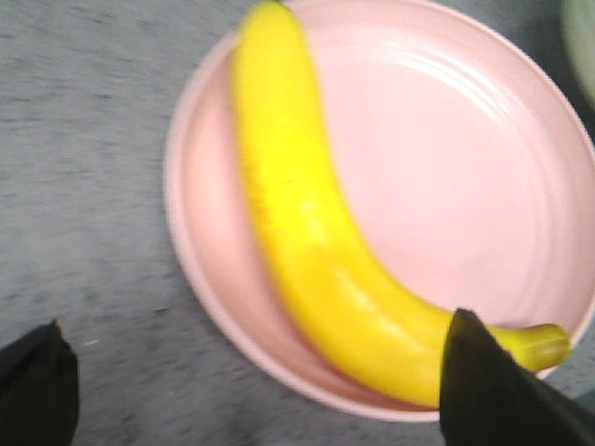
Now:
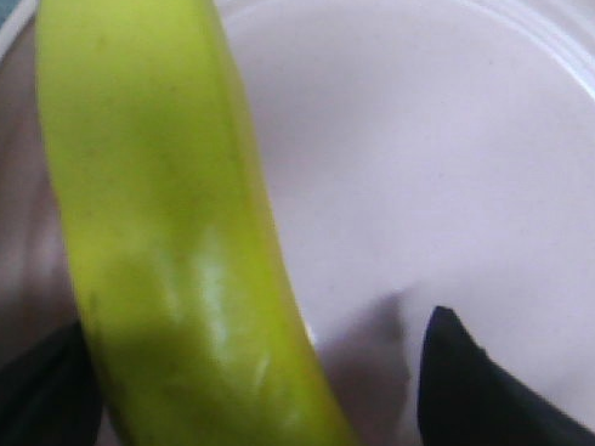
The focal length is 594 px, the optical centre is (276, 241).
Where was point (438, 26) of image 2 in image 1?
[403, 73]
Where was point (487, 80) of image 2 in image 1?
[429, 101]
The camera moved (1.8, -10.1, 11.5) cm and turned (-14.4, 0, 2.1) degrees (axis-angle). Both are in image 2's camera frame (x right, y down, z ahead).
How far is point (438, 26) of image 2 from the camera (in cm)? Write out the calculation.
In image 1: (403, 73)
Lens distortion: small
Corrected for the turn = (403, 73) rotated by (14.4, 0, -2.1) degrees = (408, -110)
Parallax in y = -110 - 26 = -136 px
Pixels from centre = -110 - 241 = -351 px
Depth = (focal length * move down - pixels from centre * move ahead) / parallax = (594 * (-10.1) - (-351) * 11.5) / (-136) = (-5999.4 - (-4036.5)) / (-136) = -1962.9 / (-136) = 14.4 cm
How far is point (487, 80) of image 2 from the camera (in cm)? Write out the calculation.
In image 1: (429, 101)
Lens distortion: small
Corrected for the turn = (429, 101) rotated by (14.4, 0, -2.1) degrees = (436, -77)
Parallax in y = -77 - 80 = -157 px
Pixels from centre = -77 - 241 = -318 px
Depth = (focal length * move down - pixels from centre * move ahead) / parallax = (594 * (-10.1) - (-318) * 11.5) / (-157) = (-5999.4 - (-3657)) / (-157) = -2342.4 / (-157) = 14.9 cm
